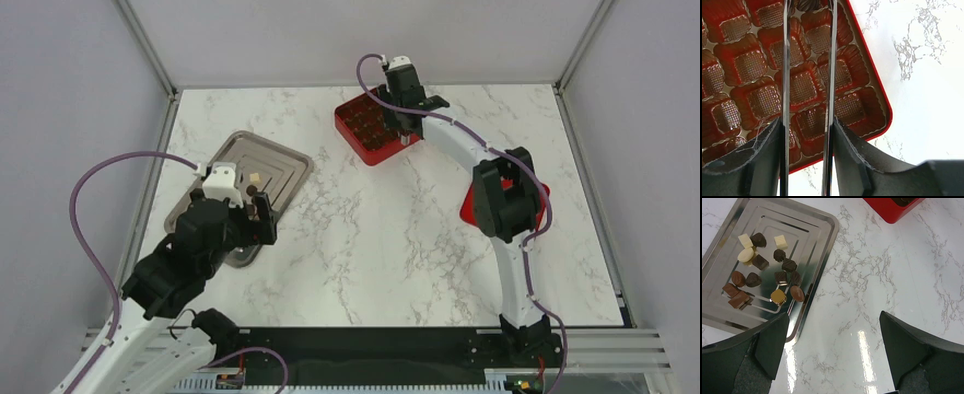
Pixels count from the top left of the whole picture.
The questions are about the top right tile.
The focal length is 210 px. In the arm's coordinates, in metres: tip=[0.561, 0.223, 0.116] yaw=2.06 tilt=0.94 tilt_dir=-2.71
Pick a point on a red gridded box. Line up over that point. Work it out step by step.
Red gridded box: at (702, 72)
Going straight down, the gripper lands at: (802, 118)
Gap right in the picture ≈ -0.111 m
Gap up in the picture ≈ 0.052 m
Picture right, in the arm's axes = (cos(yaw), sin(yaw)) = (cos(2.06), sin(2.06)) = (-0.470, 0.883)
Picture up, in the arm's axes = (-sin(yaw), cos(yaw)) = (-0.883, -0.470)
Move = gap right × picture right + gap up × picture up = -0.111 × (-0.470, 0.883) + 0.052 × (-0.883, -0.470) = (0.006, -0.122) m
Target = tip + move = (0.561, 0.223) + (0.006, -0.122) = (0.567, 0.101) m
Length of the move = √(0.006² + (-0.122)²) = 0.122 m
Already lined up (within 0.02 m)? 0.122 ≥ 0.02, so no
